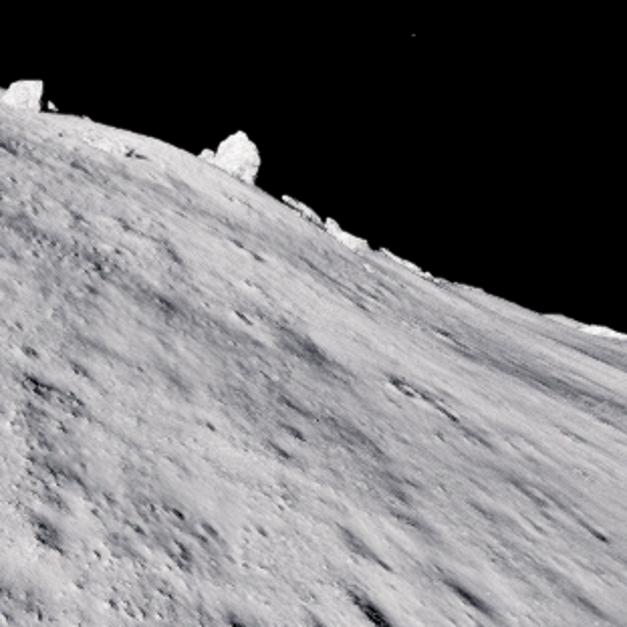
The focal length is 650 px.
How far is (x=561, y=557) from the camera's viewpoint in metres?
12.8

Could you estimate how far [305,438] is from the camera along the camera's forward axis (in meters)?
12.7

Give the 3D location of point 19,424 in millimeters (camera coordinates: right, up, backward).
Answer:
(-4115, -1491, -8972)

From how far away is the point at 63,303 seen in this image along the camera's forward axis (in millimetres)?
13464

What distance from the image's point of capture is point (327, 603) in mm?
8694

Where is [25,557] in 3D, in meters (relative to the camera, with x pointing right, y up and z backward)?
(-3.03, -2.46, -6.98)

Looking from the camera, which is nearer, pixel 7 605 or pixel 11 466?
pixel 7 605

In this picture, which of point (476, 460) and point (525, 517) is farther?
point (476, 460)

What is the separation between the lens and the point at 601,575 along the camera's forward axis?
1286 centimetres

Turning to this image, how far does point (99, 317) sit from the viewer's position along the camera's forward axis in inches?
537

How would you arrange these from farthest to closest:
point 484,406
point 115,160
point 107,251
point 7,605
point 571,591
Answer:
point 115,160
point 484,406
point 107,251
point 571,591
point 7,605

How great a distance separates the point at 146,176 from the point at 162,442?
84.8 feet

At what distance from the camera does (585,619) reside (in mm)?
11182

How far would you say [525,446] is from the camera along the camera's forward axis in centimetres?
1788

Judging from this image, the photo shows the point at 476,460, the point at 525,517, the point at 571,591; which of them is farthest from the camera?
the point at 476,460

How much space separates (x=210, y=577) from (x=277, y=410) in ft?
17.5

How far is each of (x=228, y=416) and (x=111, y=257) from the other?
7.93 m

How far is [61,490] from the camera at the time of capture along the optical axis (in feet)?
26.8

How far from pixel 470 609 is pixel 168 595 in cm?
451

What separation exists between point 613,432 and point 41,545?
2092cm

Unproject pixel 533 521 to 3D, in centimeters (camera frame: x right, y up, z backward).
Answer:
(399, -370, -1375)

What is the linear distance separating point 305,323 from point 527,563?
9.71m
